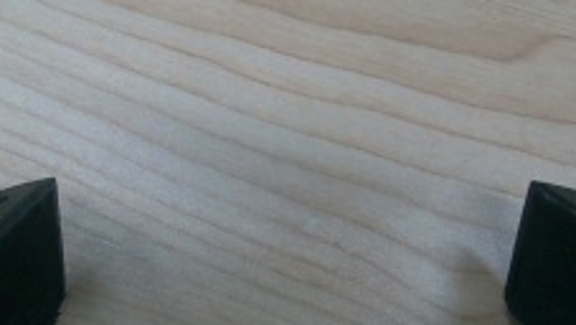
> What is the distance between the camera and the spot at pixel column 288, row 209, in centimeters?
11.1
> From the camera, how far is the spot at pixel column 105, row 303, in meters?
0.099
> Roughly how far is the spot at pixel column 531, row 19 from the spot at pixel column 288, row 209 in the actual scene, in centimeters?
7.9
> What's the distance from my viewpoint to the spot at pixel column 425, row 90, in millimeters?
128
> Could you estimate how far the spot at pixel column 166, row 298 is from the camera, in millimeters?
100
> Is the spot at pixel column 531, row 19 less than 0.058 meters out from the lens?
no
